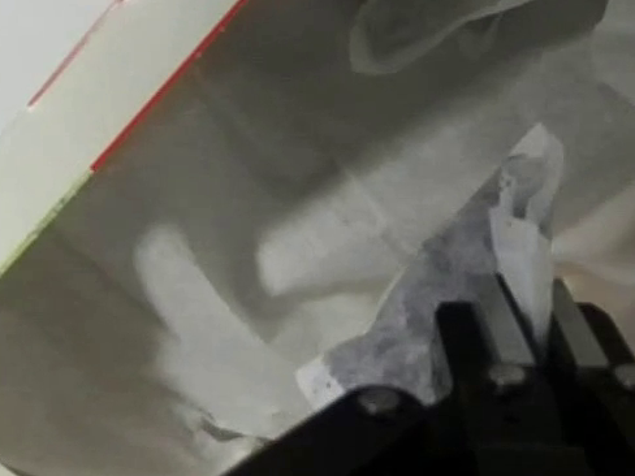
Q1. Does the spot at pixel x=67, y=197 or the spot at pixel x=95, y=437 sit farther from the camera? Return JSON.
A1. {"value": "spot at pixel x=95, y=437"}

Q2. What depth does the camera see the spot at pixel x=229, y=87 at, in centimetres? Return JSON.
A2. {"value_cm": 26.8}

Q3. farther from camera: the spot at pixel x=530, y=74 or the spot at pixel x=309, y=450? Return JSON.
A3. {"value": "spot at pixel x=530, y=74"}

